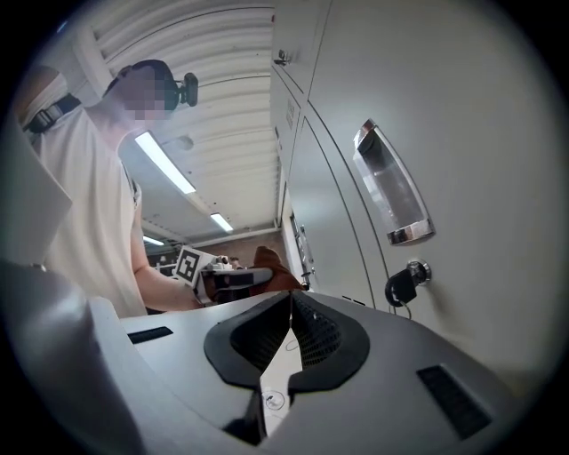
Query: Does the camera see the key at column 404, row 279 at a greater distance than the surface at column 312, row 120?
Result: No.
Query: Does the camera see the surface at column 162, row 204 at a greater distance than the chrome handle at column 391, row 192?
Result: Yes.
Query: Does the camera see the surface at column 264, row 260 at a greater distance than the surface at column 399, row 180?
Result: Yes.
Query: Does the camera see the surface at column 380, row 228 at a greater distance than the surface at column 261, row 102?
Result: No.
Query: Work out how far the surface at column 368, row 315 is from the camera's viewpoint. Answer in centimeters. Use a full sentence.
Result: The distance between the camera and the surface at column 368, row 315 comes out to 6.2 cm.
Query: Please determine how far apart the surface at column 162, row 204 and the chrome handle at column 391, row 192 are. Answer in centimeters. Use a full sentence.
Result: A string stretched from the surface at column 162, row 204 to the chrome handle at column 391, row 192 would measure 340.5 cm.
